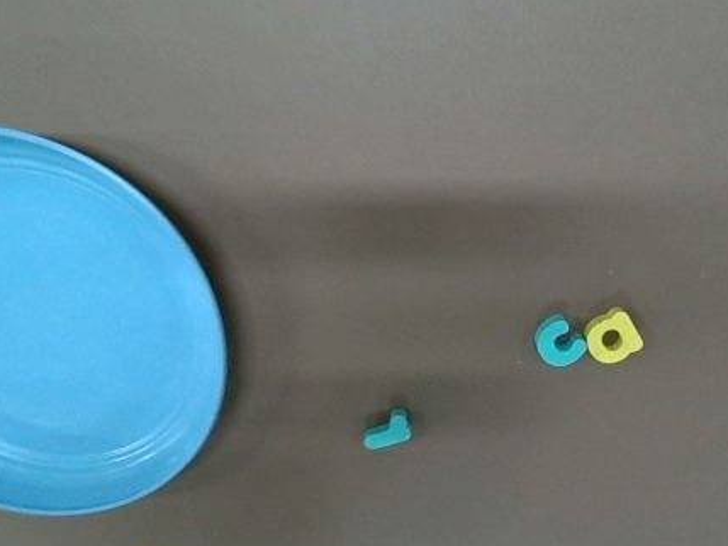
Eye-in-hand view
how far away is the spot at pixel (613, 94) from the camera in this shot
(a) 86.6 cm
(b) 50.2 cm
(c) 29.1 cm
c
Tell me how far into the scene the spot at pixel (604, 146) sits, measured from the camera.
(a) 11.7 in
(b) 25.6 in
a
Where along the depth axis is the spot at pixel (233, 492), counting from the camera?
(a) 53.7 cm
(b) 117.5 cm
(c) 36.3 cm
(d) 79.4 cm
c
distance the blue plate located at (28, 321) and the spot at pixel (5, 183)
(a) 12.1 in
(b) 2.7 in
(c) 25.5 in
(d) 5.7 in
b
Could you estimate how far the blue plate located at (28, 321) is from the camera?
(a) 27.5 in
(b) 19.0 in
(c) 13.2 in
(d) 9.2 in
c
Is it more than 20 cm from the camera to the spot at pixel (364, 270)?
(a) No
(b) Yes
b
